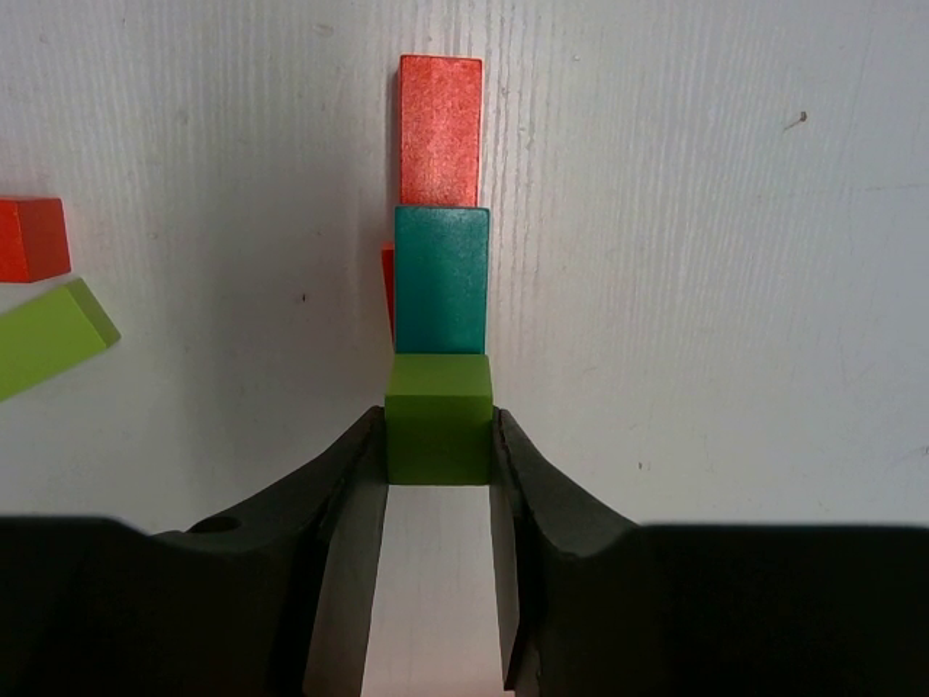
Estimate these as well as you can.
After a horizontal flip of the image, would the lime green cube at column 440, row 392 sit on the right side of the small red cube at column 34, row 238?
No.
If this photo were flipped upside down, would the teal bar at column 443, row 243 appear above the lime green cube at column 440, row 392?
No.
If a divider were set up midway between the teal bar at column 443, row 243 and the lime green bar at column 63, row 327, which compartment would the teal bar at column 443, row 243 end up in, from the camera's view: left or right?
Right.
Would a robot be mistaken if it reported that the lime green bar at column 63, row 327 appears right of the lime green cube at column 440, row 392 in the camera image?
Yes.
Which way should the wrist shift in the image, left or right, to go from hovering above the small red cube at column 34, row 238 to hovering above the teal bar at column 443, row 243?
Right.
